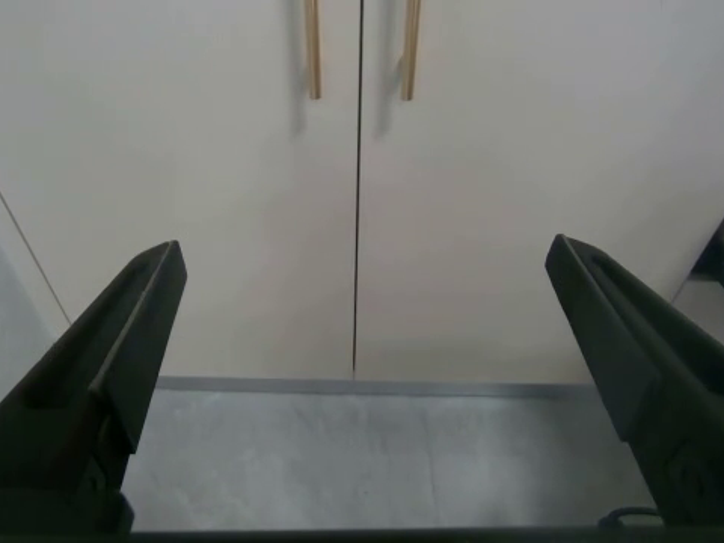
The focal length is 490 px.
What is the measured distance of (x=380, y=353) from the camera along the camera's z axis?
71.0cm

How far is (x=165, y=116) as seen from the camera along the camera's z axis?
445mm

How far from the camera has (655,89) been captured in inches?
17.97

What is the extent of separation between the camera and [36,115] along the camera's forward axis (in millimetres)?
436

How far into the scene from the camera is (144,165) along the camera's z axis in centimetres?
47.8

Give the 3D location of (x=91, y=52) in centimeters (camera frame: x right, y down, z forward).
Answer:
(-23.1, -18.7, 40.2)

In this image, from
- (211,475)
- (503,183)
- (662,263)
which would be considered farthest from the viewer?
(211,475)

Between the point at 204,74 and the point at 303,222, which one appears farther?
the point at 303,222

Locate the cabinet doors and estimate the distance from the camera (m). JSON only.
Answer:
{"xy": [484, 227], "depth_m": 0.555}

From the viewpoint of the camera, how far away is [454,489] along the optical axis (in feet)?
2.427

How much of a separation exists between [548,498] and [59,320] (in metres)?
0.741

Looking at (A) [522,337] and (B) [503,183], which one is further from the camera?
(A) [522,337]

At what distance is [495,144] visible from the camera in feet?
1.589

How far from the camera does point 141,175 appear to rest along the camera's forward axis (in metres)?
0.486

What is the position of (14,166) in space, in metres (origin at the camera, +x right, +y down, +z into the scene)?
(-0.353, -0.106, 0.471)

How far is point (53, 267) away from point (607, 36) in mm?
625

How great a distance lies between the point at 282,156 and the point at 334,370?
1.196 ft

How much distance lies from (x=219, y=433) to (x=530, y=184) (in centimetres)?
60.7
